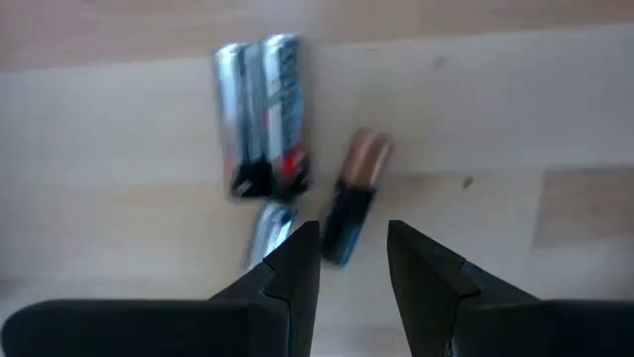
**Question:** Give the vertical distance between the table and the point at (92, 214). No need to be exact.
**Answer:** roughly 0 mm

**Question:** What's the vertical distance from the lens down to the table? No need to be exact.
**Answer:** roughly 110 mm

